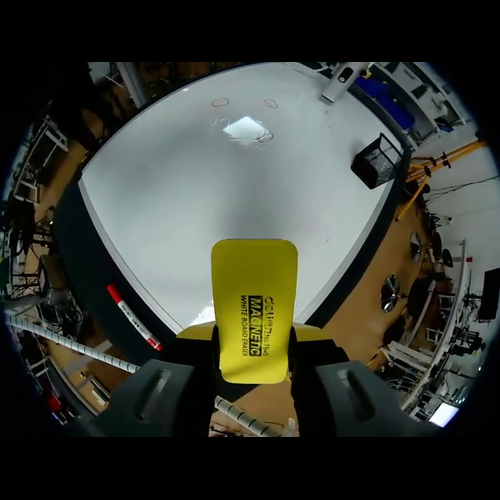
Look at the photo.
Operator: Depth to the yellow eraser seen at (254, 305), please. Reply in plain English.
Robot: Its depth is about 88 millimeters.
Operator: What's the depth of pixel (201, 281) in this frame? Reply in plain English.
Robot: Pixel (201, 281) sits about 228 millimeters away.
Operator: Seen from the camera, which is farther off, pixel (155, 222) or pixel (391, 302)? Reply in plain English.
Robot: Pixel (391, 302), by depth.
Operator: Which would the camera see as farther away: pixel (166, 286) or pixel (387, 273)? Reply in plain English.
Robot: pixel (387, 273)
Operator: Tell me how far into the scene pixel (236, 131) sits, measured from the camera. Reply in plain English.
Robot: That's 247 millimeters.
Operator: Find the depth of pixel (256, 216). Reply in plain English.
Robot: 243 millimeters, roughly.
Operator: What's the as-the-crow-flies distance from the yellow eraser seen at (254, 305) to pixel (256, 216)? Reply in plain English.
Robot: Roughly 177 millimeters.
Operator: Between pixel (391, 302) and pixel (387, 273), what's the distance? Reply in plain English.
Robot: Close to 298 millimeters.
